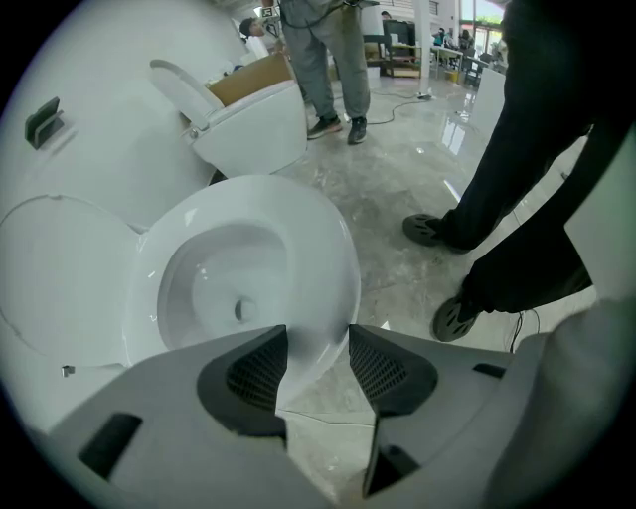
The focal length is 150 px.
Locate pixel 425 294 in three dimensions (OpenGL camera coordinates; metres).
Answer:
(0.375, -0.145, -0.448)

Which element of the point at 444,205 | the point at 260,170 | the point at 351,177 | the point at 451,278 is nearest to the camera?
the point at 451,278

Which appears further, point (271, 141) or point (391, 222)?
point (271, 141)

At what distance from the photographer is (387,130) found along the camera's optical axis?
835 millimetres

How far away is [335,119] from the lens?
868 mm

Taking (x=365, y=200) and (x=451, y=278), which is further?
(x=365, y=200)

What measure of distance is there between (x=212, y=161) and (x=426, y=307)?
4.084ft

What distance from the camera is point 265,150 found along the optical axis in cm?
75.0

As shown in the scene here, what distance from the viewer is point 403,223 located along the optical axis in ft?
1.764

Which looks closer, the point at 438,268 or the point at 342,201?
the point at 438,268

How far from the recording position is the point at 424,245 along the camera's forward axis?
1.652ft

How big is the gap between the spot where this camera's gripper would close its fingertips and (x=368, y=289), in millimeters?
432

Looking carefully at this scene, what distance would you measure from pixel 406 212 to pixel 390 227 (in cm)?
11.4

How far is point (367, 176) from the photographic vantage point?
69.5cm

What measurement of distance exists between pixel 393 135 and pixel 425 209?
651 millimetres

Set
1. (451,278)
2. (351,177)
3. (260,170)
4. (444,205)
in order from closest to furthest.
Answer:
(451,278) → (444,205) → (351,177) → (260,170)

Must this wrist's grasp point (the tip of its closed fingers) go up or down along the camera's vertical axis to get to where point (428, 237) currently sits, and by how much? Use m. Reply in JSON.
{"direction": "up", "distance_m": 0.113}

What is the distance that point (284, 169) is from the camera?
86.8 centimetres

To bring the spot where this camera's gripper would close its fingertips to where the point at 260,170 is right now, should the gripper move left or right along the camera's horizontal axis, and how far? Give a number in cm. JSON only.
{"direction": "left", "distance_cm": 37.2}

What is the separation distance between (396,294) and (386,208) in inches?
14.34

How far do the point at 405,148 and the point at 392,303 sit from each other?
898mm

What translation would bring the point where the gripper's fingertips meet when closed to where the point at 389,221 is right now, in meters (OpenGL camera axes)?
(0.285, 0.186, -0.470)

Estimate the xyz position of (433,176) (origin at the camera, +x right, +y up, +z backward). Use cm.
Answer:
(60.1, 40.0, -61.6)

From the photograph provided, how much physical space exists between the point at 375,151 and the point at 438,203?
0.476 m

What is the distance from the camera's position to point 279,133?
69.1 cm

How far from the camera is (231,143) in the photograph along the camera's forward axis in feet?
2.090

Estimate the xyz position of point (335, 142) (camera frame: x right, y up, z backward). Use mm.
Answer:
(115, 742, -869)
